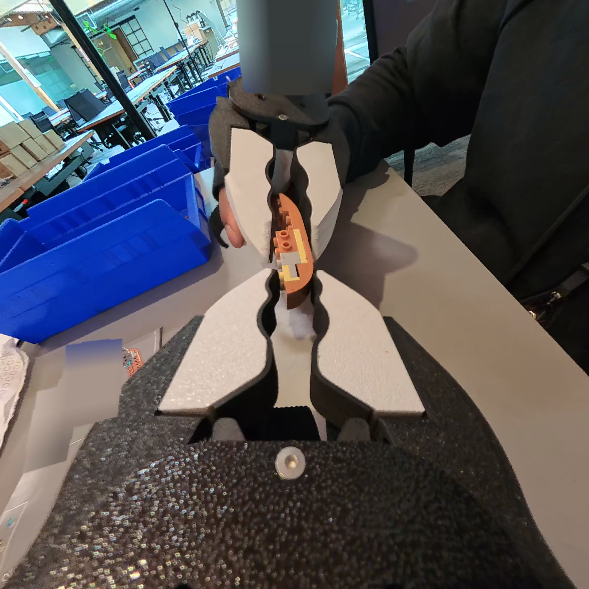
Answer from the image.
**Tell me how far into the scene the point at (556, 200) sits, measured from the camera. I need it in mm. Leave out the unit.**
177

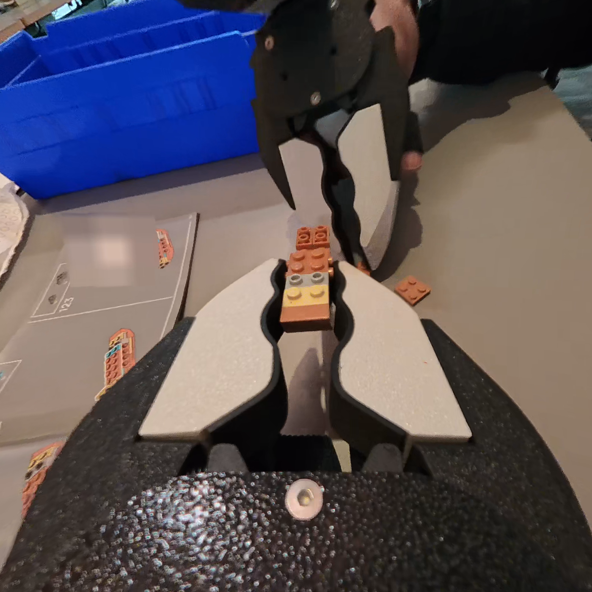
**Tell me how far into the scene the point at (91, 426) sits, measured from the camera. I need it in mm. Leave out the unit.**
66

